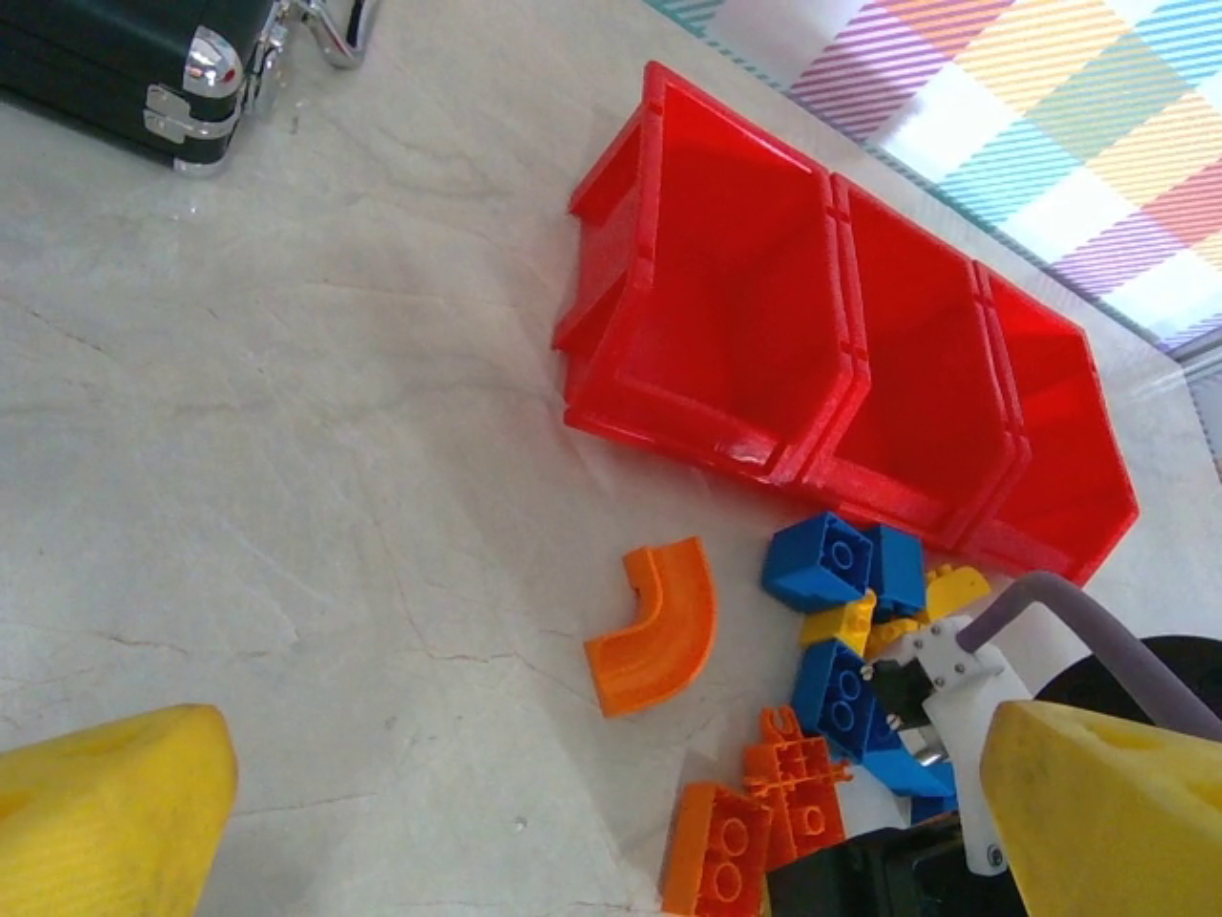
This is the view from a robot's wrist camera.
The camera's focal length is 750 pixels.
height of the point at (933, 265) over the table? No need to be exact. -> 0.07 meters
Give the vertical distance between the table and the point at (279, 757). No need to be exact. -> 0.00 meters
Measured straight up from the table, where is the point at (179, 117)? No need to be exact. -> 0.04 meters
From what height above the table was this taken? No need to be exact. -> 0.27 meters
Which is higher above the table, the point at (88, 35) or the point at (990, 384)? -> the point at (990, 384)
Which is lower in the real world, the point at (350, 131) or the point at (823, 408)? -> the point at (350, 131)
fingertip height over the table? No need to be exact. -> 0.19 meters
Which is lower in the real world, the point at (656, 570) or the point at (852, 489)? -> the point at (656, 570)
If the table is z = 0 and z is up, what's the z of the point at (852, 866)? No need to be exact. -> 0.08 meters
